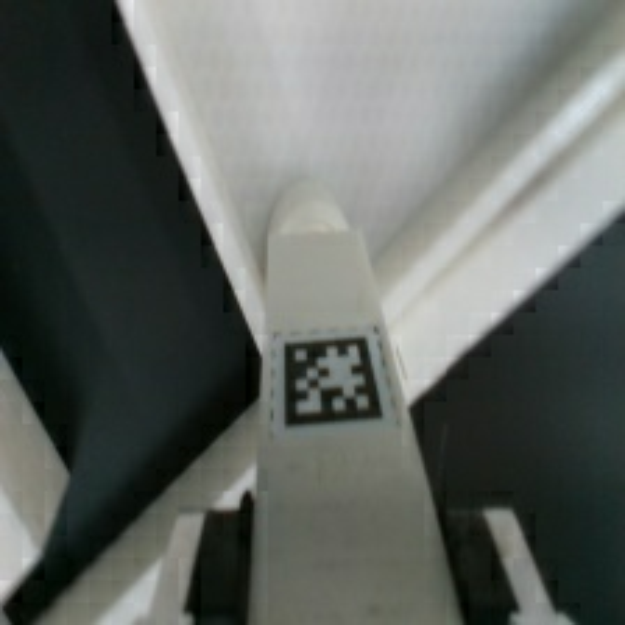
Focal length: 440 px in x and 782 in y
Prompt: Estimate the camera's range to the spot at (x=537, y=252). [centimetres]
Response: Around 17.1cm.

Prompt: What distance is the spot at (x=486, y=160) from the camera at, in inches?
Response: Close to 7.2in.

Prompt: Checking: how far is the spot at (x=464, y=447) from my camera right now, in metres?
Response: That's 0.217m.

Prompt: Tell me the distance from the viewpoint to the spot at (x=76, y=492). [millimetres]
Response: Maybe 195mm.

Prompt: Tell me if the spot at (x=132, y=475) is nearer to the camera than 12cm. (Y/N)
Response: N.

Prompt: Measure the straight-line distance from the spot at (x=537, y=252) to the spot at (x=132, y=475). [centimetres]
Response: The distance is about 17.8cm.

